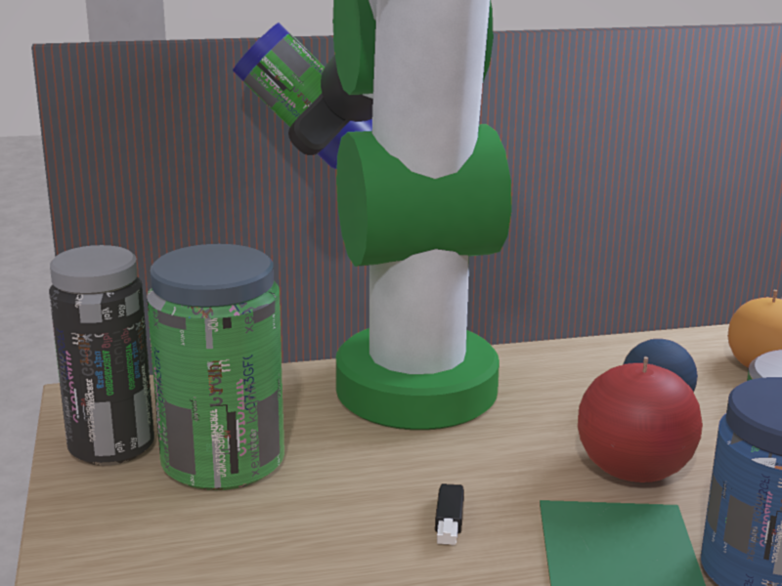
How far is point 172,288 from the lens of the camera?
69.2 cm

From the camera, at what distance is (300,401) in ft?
2.827

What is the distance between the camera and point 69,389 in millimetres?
749

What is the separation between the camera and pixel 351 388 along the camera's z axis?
832mm

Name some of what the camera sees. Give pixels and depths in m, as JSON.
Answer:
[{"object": "jar", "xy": [102, 354], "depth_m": 0.734}]

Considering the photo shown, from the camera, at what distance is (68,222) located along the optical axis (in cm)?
117.7

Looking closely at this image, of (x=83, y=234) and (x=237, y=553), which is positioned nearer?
(x=237, y=553)

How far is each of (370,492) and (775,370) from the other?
0.327m

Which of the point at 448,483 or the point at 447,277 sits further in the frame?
the point at 447,277

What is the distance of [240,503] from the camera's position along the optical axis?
73.1 cm

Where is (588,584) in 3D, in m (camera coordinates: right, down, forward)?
(0.116, 0.170, 0.650)

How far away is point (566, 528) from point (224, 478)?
0.225 m

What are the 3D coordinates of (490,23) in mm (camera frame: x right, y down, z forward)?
(76, -206, 852)

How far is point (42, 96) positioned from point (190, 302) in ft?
1.736

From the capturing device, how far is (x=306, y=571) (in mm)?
664

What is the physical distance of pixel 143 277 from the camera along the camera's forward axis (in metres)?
1.218

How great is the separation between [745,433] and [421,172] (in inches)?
11.13

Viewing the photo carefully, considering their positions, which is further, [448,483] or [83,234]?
[83,234]
